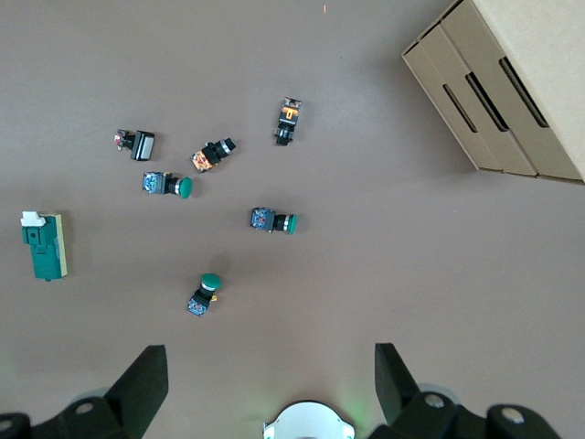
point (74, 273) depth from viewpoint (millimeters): 689
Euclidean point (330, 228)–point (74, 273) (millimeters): 508
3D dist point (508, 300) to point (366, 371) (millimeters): 310
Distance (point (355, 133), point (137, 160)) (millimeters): 382
